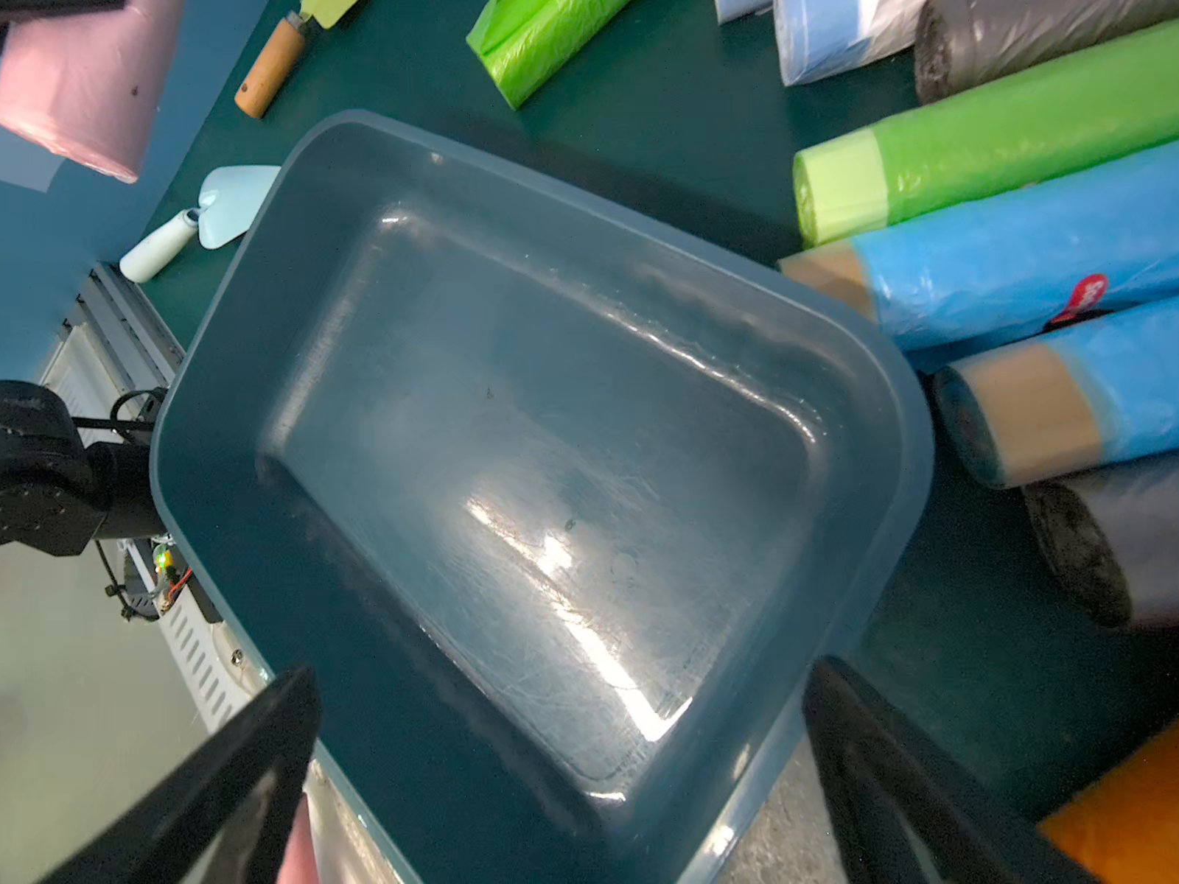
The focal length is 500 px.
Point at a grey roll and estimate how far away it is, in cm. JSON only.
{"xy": [975, 38], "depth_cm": 18.8}
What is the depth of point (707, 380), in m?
0.242
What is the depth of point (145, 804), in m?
0.062
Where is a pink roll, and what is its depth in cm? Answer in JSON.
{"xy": [81, 75], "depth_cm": 16.7}
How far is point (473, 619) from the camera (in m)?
0.273
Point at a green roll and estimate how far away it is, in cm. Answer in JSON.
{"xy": [1113, 105], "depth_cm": 16.8}
